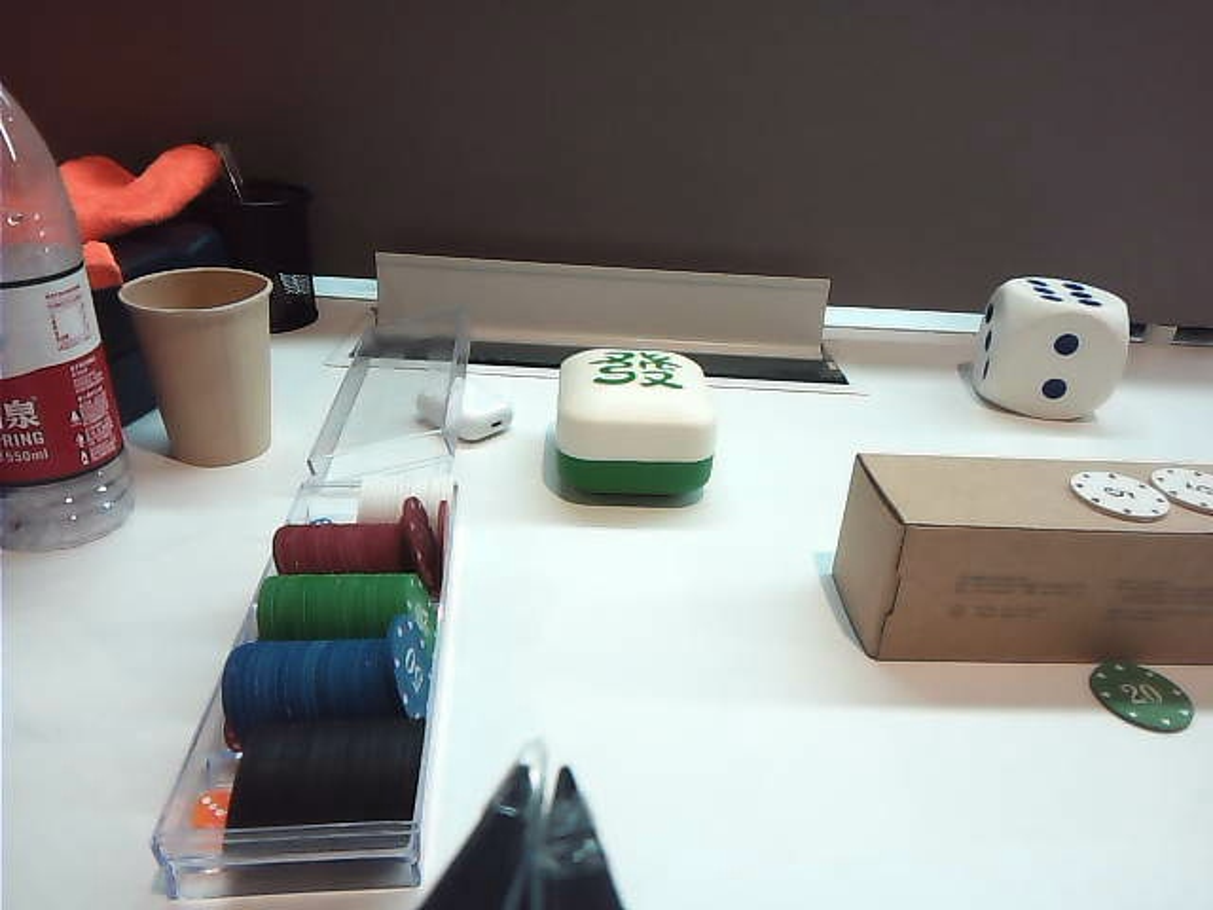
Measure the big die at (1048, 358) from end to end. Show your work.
Actual span ≈ 10.1 cm
Endpoints: (1034, 417), (1068, 281)
Span in the image = √((1068 - 1034)² + (417 - 281)²) = 140 px
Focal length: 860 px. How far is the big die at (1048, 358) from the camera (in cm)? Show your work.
Depth = focal length × actual span / span in the image = 860 × 10.1 / 140 = 62.0 cm
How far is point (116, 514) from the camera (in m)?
0.414
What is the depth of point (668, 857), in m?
0.275
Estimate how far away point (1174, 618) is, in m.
0.365
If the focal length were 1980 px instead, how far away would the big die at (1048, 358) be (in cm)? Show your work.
Depth = focal length × actual span / span in the image = 1980 × 10.1 / 140 = 142.8 cm
